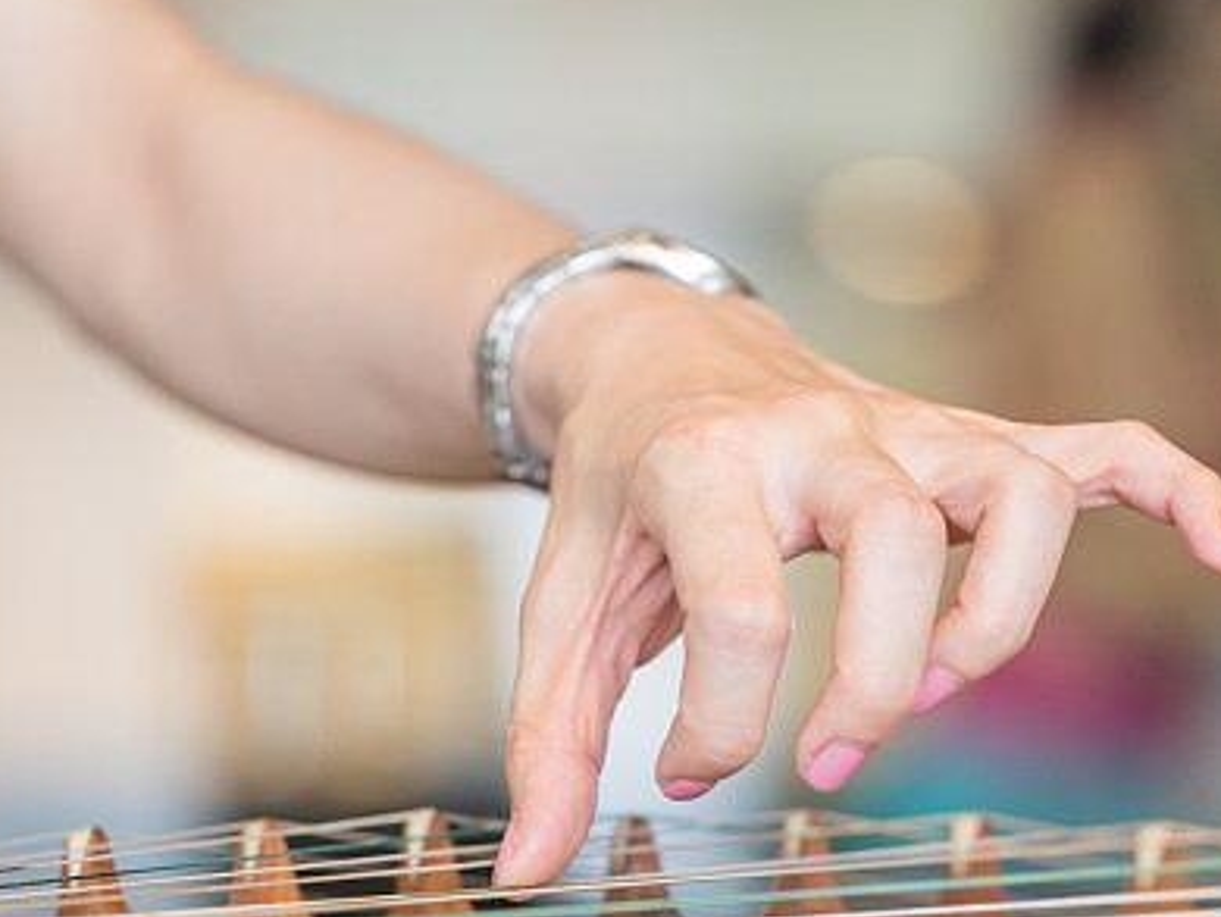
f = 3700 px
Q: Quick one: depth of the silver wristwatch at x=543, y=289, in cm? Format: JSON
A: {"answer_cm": 80.1}
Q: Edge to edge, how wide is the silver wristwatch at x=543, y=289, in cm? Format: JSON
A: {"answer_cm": 5.8}
